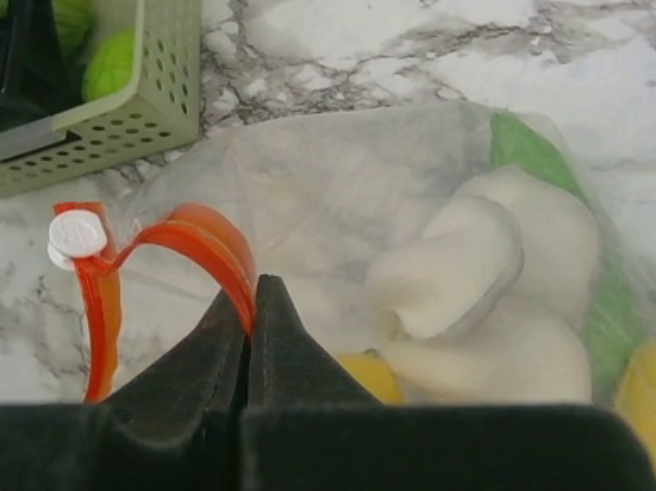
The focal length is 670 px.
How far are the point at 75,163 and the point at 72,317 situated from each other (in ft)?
0.349

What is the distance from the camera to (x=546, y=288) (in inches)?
11.00

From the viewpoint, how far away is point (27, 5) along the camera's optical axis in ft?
1.234

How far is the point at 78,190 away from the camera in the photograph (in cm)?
47.9

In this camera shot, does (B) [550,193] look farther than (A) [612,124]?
No

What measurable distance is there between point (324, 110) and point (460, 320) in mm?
203

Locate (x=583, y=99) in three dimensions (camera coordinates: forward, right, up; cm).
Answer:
(35.6, 13.5, 7.8)

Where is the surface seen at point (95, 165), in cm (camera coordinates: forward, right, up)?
(45.8, -16.4, 5.7)

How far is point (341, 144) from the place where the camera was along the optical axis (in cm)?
40.5

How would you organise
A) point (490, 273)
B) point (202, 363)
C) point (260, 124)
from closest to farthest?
1. point (202, 363)
2. point (490, 273)
3. point (260, 124)

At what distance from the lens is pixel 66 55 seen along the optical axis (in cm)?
49.6

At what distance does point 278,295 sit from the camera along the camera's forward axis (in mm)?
131

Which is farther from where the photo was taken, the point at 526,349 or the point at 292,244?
the point at 292,244

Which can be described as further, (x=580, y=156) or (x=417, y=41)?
(x=417, y=41)

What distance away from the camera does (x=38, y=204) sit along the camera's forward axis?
0.492m

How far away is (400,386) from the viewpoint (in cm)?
28.0

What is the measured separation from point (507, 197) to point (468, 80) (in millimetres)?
122

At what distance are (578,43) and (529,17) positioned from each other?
0.034 metres

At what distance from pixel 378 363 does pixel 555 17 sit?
0.742 feet

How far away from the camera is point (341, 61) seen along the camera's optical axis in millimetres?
423

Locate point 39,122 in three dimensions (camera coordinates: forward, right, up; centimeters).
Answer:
(39.6, -17.8, 7.6)

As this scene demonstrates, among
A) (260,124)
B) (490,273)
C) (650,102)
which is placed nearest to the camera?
(490,273)

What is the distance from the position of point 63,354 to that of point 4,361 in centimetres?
5.5
